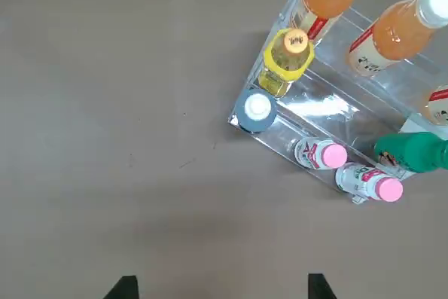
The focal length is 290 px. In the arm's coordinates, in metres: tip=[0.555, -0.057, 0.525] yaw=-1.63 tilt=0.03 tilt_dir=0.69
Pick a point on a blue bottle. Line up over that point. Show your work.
Blue bottle: at (255, 113)
Spot straight below the gripper: (243, 176)
Gap right in the picture: about 0.024 m
Gap up in the picture: about 0.118 m
Picture right, in the arm's axes = (cos(yaw), sin(yaw)) = (cos(-1.63), sin(-1.63)) = (-0.059, -0.998)
Picture up, in the arm's axes = (-sin(yaw), cos(yaw)) = (0.998, -0.059)
Move = gap right * picture right + gap up * picture up = 0.024 * (-0.059, -0.998) + 0.118 * (0.998, -0.059) = (0.116, -0.031) m
Goal = tip + move = (0.555, -0.057) + (0.116, -0.031) = (0.671, -0.088) m
Length of the move = sqrt(0.116^2 + (-0.031)^2) = 0.120 m
Lined up already (within 0.02 m)? 0.120 >= 0.02, so no
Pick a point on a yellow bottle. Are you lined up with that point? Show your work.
Yellow bottle: at (286, 60)
Spot straight below the gripper: (243, 176)
Gap right in the picture: about 0.062 m
Gap up in the picture: about 0.176 m
Picture right, in the arm's axes = (cos(yaw), sin(yaw)) = (cos(-1.63), sin(-1.63)) = (-0.059, -0.998)
Picture up, in the arm's axes = (-sin(yaw), cos(yaw)) = (0.998, -0.059)
Move = gap right * picture right + gap up * picture up = 0.062 * (-0.059, -0.998) + 0.176 * (0.998, -0.059) = (0.172, -0.072) m
Goal = tip + move = (0.555, -0.057) + (0.172, -0.072) = (0.727, -0.129) m
Length of the move = sqrt(0.172^2 + (-0.072)^2) = 0.186 m
Lined up (within 0.02 m)? 0.186 >= 0.02, so no
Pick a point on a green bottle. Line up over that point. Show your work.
Green bottle: at (426, 153)
Spot straight below the gripper: (243, 176)
Gap right in the picture: about 0.275 m
Gap up in the picture: about 0.056 m
Picture right, in the arm's axes = (cos(yaw), sin(yaw)) = (cos(-1.63), sin(-1.63)) = (-0.059, -0.998)
Picture up, in the arm's axes = (-sin(yaw), cos(yaw)) = (0.998, -0.059)
Move = gap right * picture right + gap up * picture up = 0.275 * (-0.059, -0.998) + 0.056 * (0.998, -0.059) = (0.040, -0.278) m
Goal = tip + move = (0.555, -0.057) + (0.040, -0.278) = (0.595, -0.335) m
Length of the move = sqrt(0.040^2 + (-0.278)^2) = 0.281 m
Lined up already (within 0.02 m)? 0.281 >= 0.02, so no
